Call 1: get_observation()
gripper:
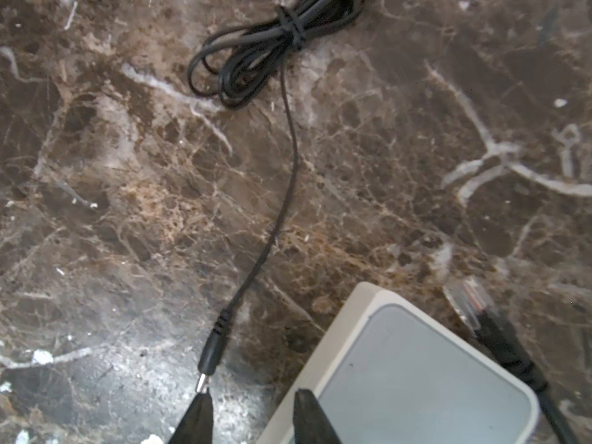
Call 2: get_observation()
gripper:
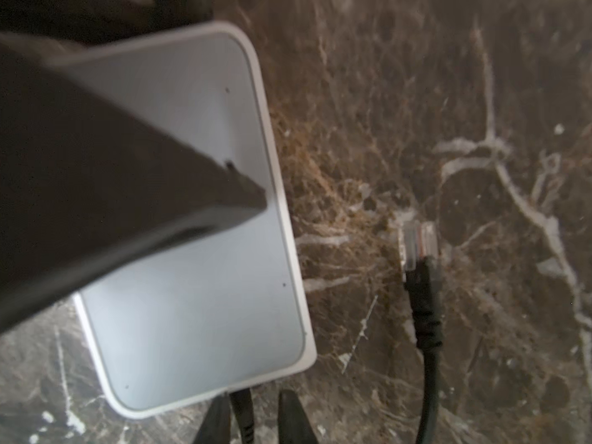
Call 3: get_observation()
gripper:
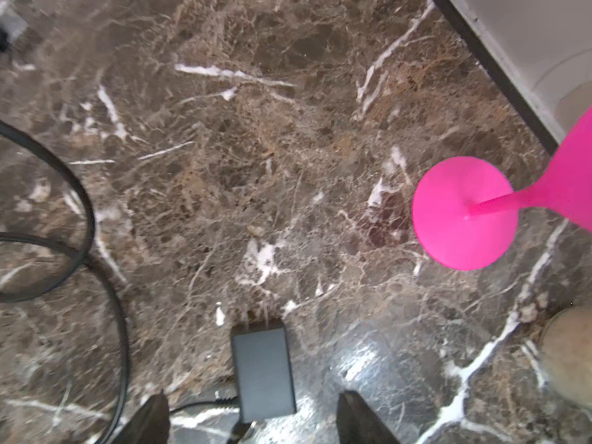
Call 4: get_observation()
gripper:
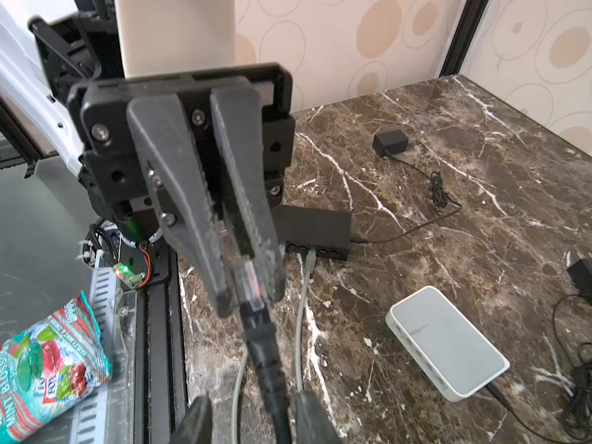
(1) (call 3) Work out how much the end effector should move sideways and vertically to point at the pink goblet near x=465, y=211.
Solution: right by 149 mm; up by 20 mm
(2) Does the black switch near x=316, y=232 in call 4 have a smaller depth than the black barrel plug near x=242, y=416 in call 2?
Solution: no
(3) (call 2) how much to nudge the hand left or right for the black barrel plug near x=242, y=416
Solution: left by 4 mm
